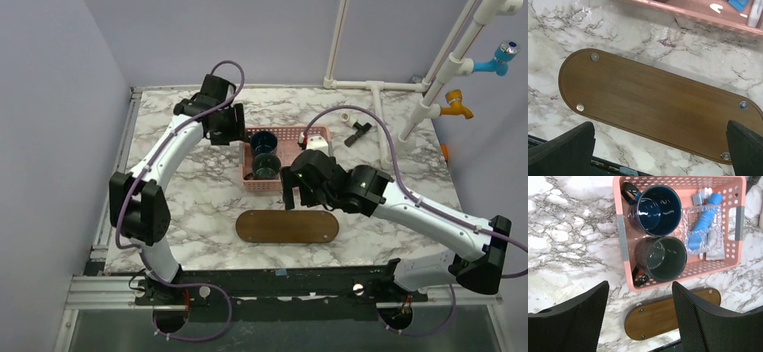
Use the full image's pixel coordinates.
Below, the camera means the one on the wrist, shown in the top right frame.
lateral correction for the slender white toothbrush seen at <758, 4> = Right.
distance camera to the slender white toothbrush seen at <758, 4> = 30.7 centimetres.
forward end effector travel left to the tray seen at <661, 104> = 11.8 centimetres.
